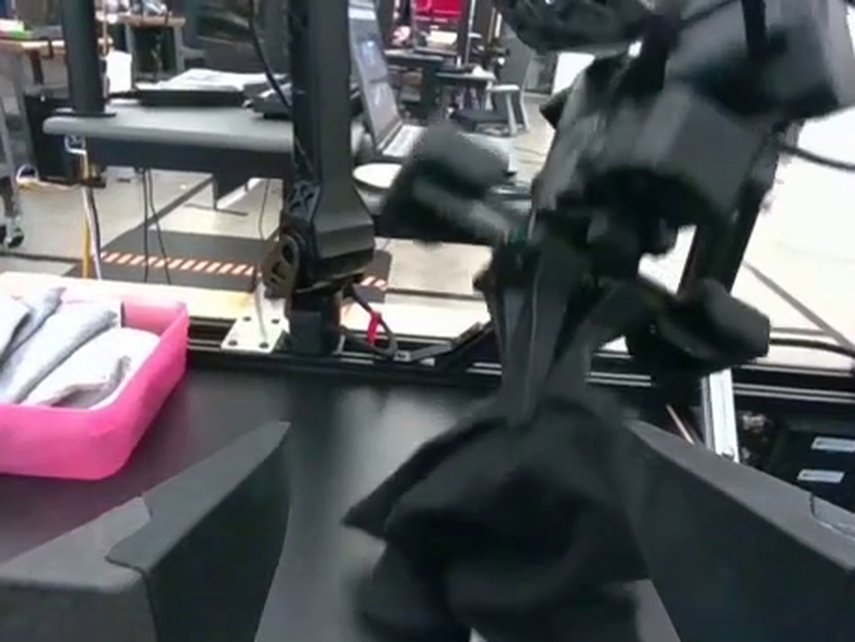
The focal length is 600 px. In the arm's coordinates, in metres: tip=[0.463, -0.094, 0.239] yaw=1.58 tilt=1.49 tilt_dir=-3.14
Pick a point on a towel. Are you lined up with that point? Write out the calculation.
Towel: pixel (510, 503)
Where the gripper would land if lowered vertically: below the picture
Offset right in the picture ≈ 0.049 m
Offset up in the picture ≈ 0.125 m
Picture right, in the arm's axes = (cos(yaw), sin(yaw)) = (cos(1.58), sin(1.58)) = (-0.009, 1.000)
Picture up, in the arm's axes = (-sin(yaw), cos(yaw)) = (-1.000, -0.009)
Move = offset right × picture right + offset up × picture up = 0.049 × (-0.009, 1.000) + 0.125 × (-1.000, -0.009) = (-0.125, 0.048) m
New position = tip + move = (0.463, -0.094) + (-0.125, 0.048) = (0.338, -0.046) m
Distance to move = √((-0.125)² + 0.048²) = 0.134 m
Lined up (within 0.02 m)? 0.134 ≥ 0.02, so no
